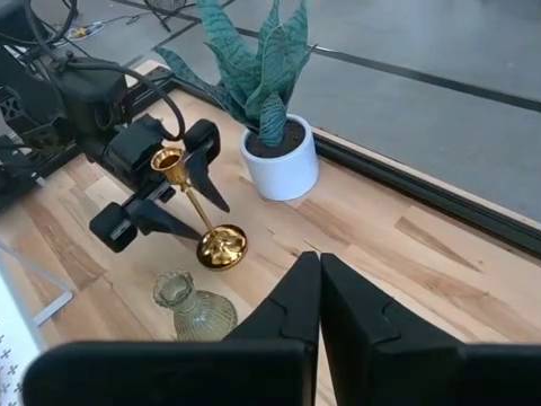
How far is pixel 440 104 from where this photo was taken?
1.877 meters

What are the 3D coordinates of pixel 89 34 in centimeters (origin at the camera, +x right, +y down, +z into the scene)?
(-181.5, -169.4, 374.1)

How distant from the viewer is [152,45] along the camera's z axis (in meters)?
3.246

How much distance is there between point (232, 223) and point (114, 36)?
3.773 m

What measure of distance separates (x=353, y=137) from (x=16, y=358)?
1776 millimetres

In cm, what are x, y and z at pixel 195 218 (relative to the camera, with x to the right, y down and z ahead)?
(-10.5, 2.2, 52.1)

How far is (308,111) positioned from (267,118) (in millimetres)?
1758

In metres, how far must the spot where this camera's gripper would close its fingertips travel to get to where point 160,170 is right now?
0.288

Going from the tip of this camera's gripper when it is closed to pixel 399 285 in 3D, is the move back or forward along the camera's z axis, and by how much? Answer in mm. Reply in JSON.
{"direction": "forward", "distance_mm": 276}

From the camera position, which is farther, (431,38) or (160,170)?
(431,38)

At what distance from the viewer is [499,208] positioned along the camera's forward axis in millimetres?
402

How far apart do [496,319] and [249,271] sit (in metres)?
0.264

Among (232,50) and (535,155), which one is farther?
(535,155)

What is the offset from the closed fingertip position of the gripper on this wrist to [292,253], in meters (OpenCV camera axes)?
(0.012, 0.042, 0.335)

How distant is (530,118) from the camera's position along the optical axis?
1.659m

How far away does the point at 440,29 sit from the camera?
235.0 centimetres

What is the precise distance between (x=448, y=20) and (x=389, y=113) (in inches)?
41.00

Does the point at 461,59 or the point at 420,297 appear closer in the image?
the point at 420,297

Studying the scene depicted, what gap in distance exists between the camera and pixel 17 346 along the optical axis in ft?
0.861

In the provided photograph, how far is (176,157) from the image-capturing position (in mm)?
368

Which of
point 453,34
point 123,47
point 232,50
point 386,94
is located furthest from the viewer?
point 123,47

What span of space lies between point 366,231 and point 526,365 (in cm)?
41.5

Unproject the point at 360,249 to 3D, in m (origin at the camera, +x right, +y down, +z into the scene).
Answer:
(0.105, 0.055, 0.424)

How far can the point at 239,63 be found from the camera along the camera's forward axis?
1.353 ft

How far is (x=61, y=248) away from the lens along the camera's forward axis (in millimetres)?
546

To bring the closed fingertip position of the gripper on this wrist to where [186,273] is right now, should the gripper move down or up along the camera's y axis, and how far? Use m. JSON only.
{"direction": "down", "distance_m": 0.048}

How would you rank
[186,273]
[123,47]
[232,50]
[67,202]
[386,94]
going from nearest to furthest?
1. [186,273]
2. [232,50]
3. [67,202]
4. [386,94]
5. [123,47]
